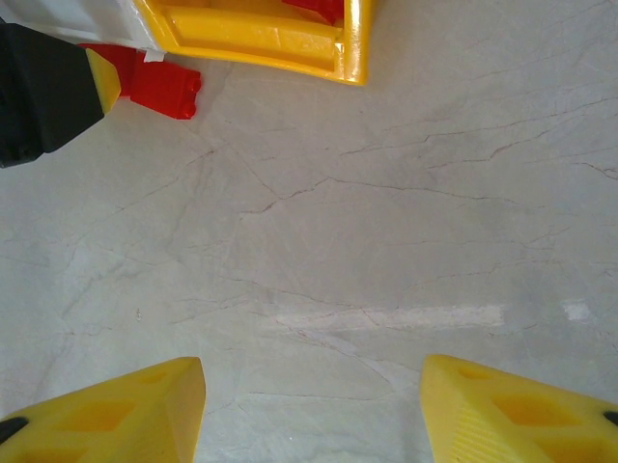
If the camera were rotated 180 degrees about its viewing axis, would the red lego at (166, 87) appear to the left of the gripper?
1) yes
2) no
2) no
If this photo were flipped vertically, would the red lego at (166, 87) appear on the right or left side of the gripper?
1) right
2) left
2) left
